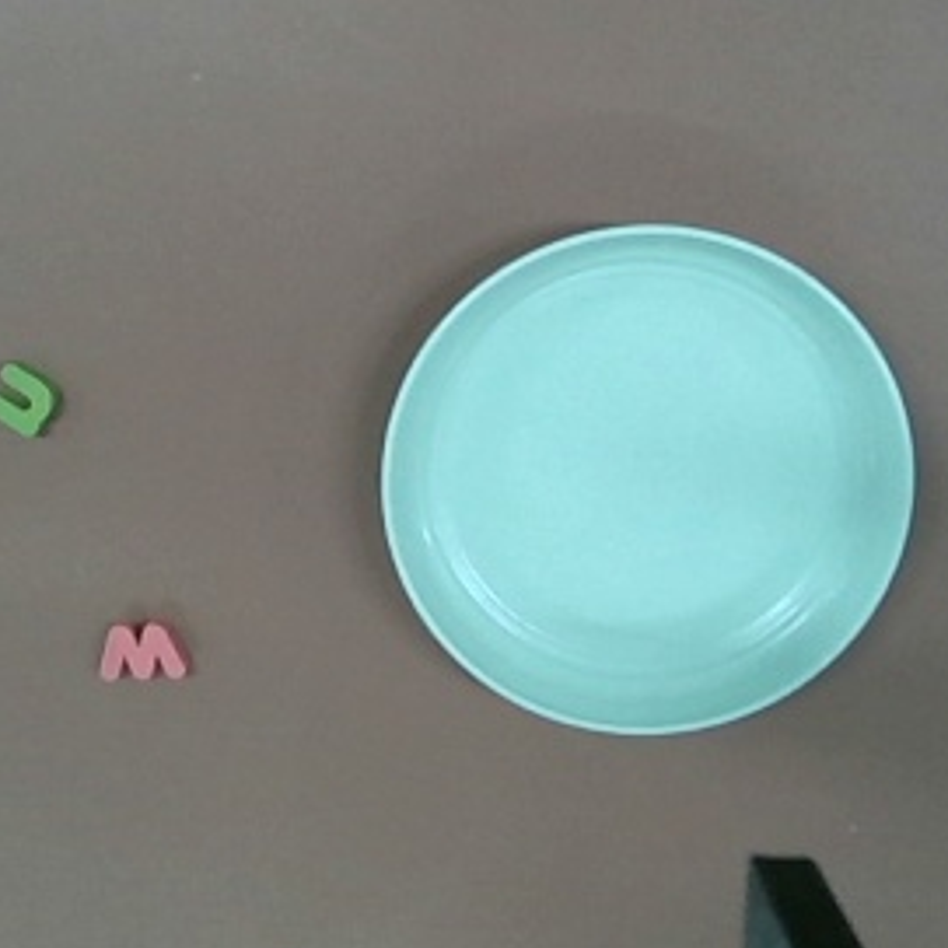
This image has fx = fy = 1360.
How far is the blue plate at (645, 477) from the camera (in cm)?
50.7
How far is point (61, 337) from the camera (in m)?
0.53
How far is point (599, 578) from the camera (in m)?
0.54
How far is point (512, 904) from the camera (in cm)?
57.7
